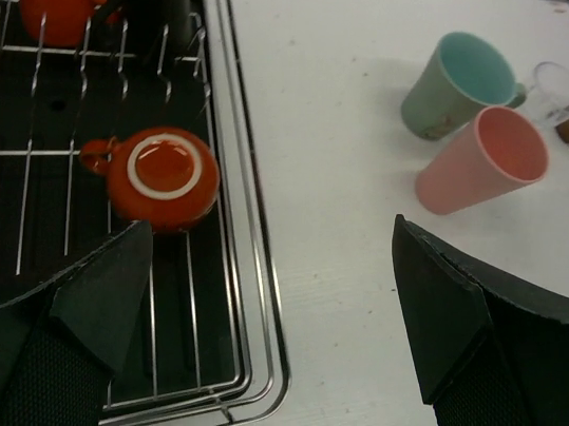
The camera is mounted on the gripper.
[request] For the dish rack seen at x=207, y=360 and the orange-red cup seen at x=470, y=172, which is farther from the camera?
[reply] orange-red cup
[request] real length of the orange-red cup seen at x=470, y=172? (in cm) A rough figure will do. Leave out the unit.
[reply] 14
[request] I need the width of the orange-red cup seen at x=470, y=172. (in cm) A rough figure will do. Leave out the unit.
[reply] 7
